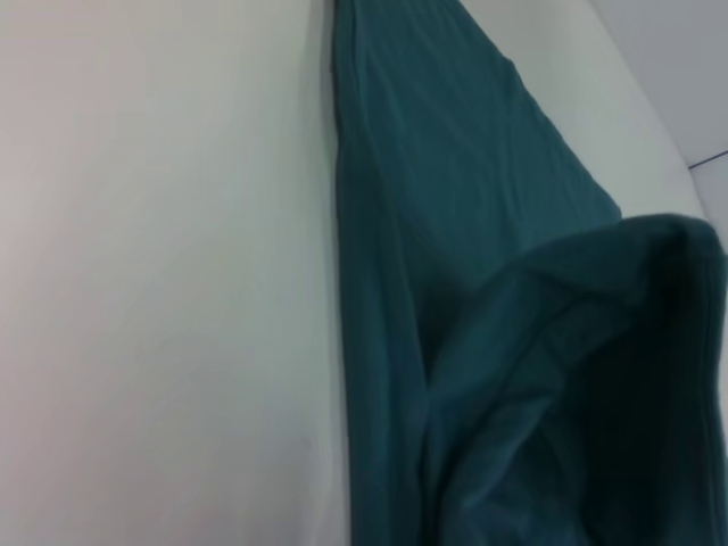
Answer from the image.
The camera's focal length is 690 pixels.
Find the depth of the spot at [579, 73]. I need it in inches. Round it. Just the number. 29
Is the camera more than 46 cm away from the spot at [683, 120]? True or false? True.
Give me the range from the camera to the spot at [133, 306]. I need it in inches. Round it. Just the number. 7
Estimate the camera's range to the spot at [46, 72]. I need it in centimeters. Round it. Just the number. 18
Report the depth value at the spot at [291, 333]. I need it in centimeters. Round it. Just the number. 22
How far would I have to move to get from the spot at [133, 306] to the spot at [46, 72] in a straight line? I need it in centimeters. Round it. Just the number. 6
